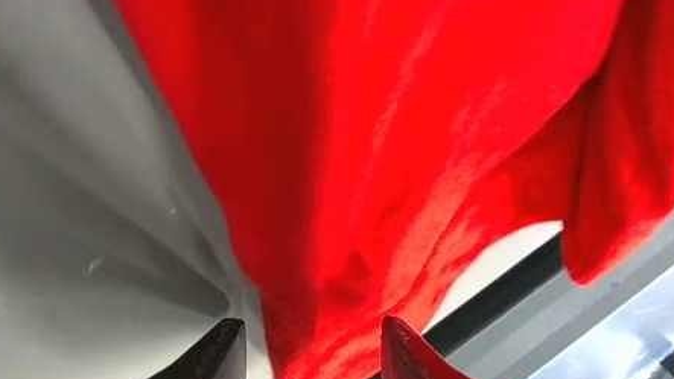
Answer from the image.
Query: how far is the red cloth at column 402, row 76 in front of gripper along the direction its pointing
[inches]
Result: 0.5 inches
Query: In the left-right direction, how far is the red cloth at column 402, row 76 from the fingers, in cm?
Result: 1.6 centimetres right
